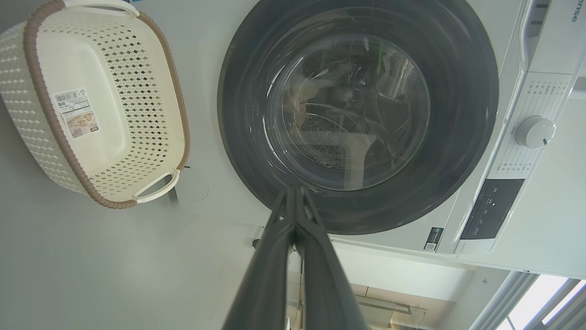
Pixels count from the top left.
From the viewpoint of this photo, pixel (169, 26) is 16.1 inches away.
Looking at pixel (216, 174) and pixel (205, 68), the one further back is pixel (216, 174).
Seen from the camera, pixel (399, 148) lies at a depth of 17.3 inches.
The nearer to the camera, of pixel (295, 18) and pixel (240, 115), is pixel (295, 18).
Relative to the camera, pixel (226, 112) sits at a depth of 16.3 inches.
